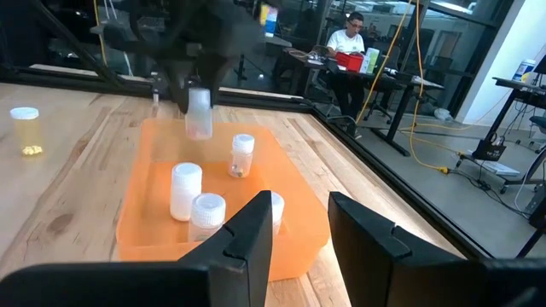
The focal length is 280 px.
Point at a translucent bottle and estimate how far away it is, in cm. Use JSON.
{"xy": [200, 111], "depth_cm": 35.2}
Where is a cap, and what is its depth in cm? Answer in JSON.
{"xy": [207, 217], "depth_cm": 24.9}
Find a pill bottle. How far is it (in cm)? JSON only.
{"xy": [26, 114], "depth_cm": 34.7}
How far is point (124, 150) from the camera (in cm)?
42.8
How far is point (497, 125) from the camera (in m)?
2.797
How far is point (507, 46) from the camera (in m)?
3.578
